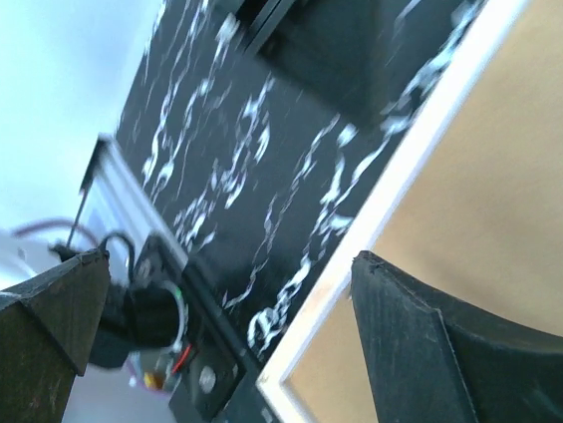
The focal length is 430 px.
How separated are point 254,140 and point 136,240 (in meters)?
0.220

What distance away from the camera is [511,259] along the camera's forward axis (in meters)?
0.222

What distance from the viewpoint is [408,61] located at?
28.0 cm

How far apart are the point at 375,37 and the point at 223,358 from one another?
279 millimetres

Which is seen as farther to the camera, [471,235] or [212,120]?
[212,120]

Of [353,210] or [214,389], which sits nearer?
[353,210]

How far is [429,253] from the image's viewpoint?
24.8cm

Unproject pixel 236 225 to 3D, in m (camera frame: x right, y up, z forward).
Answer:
(-0.040, -0.013, 0.378)

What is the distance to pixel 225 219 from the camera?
0.391m

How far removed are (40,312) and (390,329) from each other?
0.278 ft

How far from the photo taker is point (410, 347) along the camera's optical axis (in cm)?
9.8

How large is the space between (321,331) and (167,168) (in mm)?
266

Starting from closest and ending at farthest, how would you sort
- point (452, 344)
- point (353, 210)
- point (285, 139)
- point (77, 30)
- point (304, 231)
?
point (452, 344), point (353, 210), point (304, 231), point (285, 139), point (77, 30)

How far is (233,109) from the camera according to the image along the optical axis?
39.8cm

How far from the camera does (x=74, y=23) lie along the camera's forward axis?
489 mm

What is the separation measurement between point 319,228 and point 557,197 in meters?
0.147

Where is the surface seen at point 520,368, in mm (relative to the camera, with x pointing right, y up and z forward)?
(32, -21, 61)

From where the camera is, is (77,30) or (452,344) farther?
(77,30)

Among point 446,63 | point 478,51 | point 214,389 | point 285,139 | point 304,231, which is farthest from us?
point 214,389

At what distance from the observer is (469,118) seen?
239mm

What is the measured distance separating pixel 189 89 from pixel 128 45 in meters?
0.156

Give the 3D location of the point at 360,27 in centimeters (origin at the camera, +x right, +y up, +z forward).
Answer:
(3.6, 8.6, 20.4)

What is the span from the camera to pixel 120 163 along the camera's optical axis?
0.556m
